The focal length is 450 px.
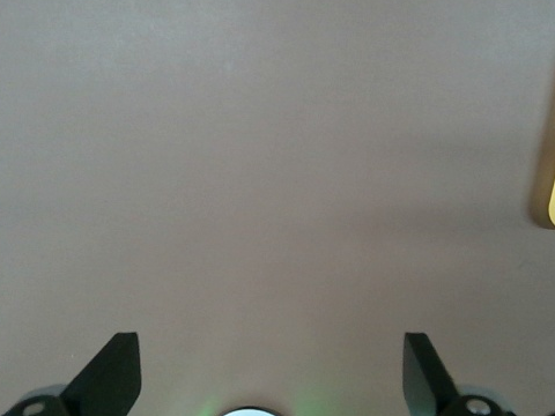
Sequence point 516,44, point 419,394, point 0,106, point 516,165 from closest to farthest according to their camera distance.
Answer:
point 419,394, point 516,44, point 516,165, point 0,106

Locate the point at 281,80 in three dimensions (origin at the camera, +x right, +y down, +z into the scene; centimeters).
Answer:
(0.6, -16.6, 57.6)

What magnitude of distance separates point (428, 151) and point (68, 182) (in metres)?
0.498

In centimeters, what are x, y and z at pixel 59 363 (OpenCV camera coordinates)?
(-34.2, 24.4, 72.6)

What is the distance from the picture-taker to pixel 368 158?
593mm

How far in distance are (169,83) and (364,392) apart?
53.4cm

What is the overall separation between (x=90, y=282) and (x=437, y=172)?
1.719 ft

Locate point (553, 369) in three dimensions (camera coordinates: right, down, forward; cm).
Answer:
(41.0, 24.0, 64.8)

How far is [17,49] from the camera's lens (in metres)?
0.595

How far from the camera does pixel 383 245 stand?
0.623 m

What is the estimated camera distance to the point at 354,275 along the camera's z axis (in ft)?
2.098

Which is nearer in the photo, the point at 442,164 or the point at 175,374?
the point at 442,164

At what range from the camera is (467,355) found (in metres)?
0.656

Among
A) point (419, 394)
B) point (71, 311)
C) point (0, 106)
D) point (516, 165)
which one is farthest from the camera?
point (71, 311)

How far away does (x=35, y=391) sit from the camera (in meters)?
0.744

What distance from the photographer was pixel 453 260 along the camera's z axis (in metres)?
0.620

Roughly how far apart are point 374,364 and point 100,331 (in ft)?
1.378

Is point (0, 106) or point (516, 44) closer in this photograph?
point (516, 44)

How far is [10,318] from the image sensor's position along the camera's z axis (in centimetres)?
71.2

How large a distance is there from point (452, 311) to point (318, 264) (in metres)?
0.207

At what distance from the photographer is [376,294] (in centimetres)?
64.4

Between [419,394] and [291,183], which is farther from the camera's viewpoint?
[291,183]

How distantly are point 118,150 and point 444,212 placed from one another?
17.88 inches
